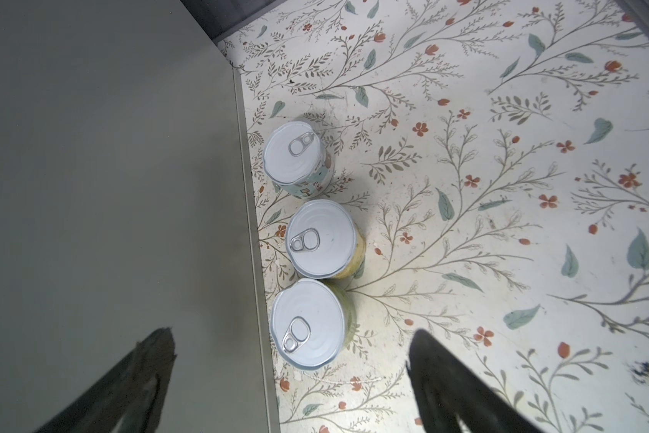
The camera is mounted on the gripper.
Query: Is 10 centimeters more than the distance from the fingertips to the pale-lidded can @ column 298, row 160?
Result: nope
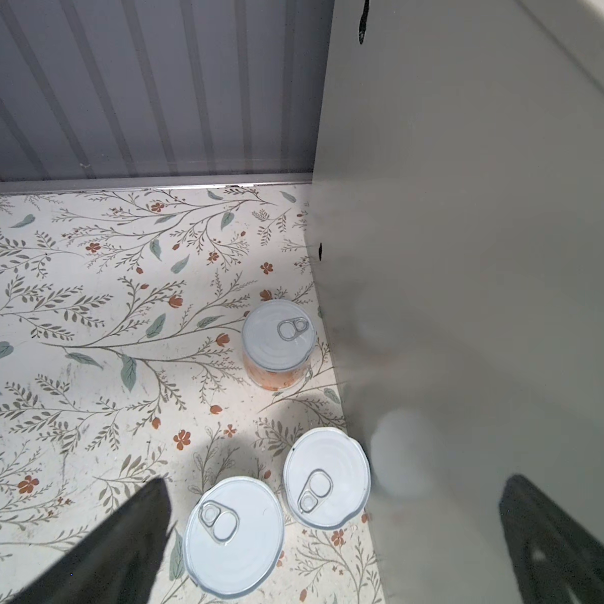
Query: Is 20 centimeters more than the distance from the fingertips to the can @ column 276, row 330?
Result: nope
